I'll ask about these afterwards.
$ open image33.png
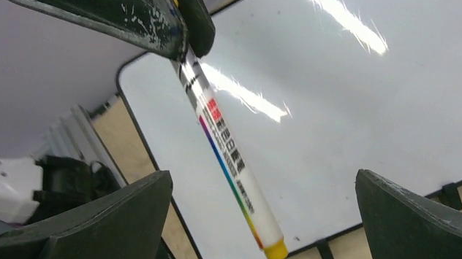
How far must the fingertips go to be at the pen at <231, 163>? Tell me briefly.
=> Distance from the fingertips to the pen at <231, 163>: 3.1 cm.
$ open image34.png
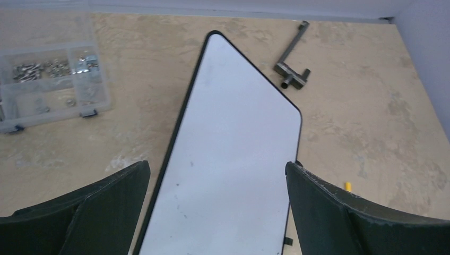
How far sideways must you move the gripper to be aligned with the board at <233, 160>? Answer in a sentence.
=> The lateral move that lines the hand up with the board at <233, 160> is 1.5 cm to the right.
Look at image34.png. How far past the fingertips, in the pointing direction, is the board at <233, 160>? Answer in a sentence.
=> Depth-wise, along the approach, the board at <233, 160> lies in front of the fingers by 11.3 cm.
